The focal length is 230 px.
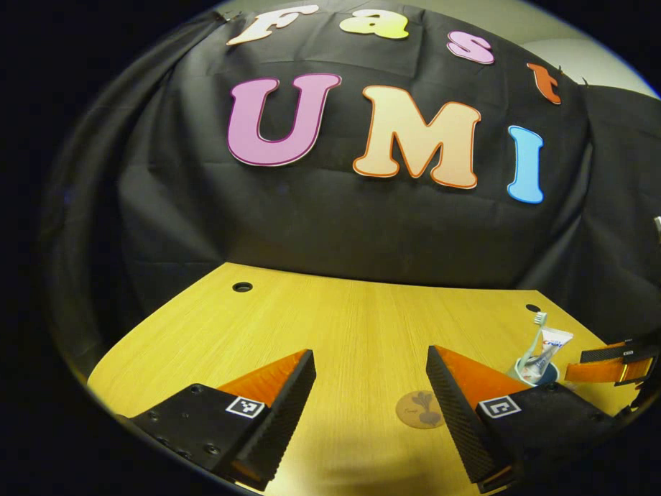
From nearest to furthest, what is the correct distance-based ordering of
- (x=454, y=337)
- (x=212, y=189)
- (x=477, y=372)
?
(x=477, y=372)
(x=454, y=337)
(x=212, y=189)

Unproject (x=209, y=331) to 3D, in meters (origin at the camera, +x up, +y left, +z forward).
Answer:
(-0.166, 0.231, 0.359)

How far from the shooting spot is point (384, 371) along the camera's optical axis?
0.303 metres

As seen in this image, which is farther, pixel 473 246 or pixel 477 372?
pixel 473 246

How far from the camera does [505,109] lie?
1.354 ft

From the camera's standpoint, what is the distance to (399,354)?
13.42 inches

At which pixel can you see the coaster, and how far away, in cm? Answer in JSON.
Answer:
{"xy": [418, 409], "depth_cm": 21.6}

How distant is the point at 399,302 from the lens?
0.518 m

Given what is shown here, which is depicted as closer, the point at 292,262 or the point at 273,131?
the point at 273,131

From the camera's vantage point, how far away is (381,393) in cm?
25.4

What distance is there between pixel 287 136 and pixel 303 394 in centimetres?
57.9

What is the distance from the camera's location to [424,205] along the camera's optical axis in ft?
1.764

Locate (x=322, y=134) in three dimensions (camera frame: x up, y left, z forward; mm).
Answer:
(317, 33, 505)

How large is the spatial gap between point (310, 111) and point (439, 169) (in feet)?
1.205

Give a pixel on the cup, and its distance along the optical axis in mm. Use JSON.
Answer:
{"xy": [534, 371], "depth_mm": 168}

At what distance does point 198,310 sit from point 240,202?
1.095 ft

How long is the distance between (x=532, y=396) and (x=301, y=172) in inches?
23.39

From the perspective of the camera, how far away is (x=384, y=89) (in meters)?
0.450

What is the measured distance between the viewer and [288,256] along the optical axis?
62.9 centimetres
